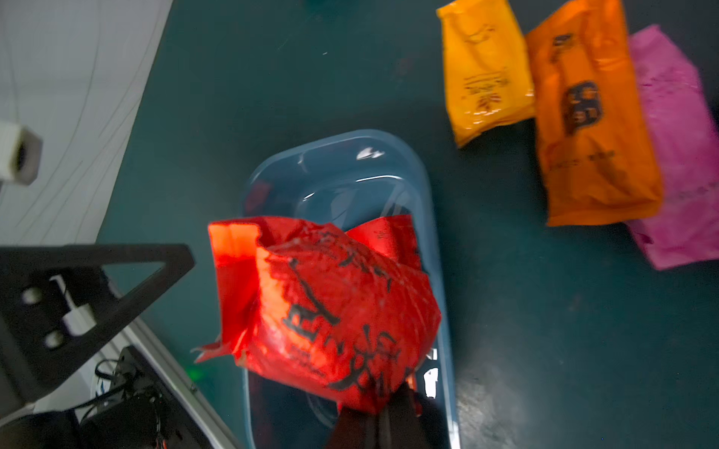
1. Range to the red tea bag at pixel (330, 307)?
I'd estimate 2.7 in.
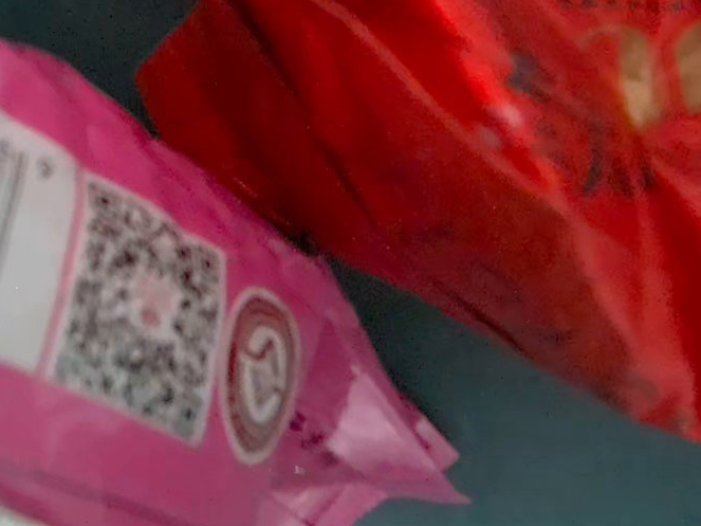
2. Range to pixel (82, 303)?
I'd estimate 2.3 in.
